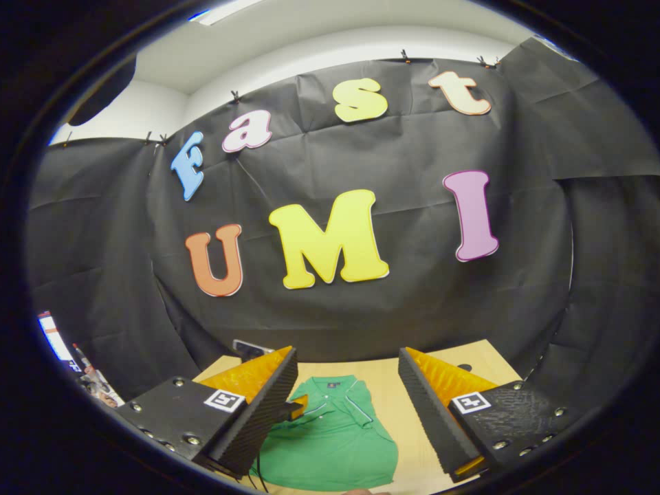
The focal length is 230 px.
Quick one: depth of the spot at (189,377)?
[a] 36.5 cm
[b] 75.4 cm
Answer: [b] 75.4 cm
what is distance of the spot at (316,359) to the camera
[a] 39.2 cm
[b] 73.4 cm
Answer: [b] 73.4 cm
What depth would a depth sensor at the camera report for the spot at (337,232)?
[a] 110.9 cm
[b] 68.1 cm
[c] 294.2 cm
[d] 180.6 cm
Answer: [b] 68.1 cm
Q: distance between the spot at (337,232) and the spot at (314,362)?
[a] 119.3 cm
[b] 56.3 cm
Answer: [b] 56.3 cm
The spot at (377,141) is how far from the camera?
[a] 40.0 cm
[b] 67.2 cm
Answer: [b] 67.2 cm
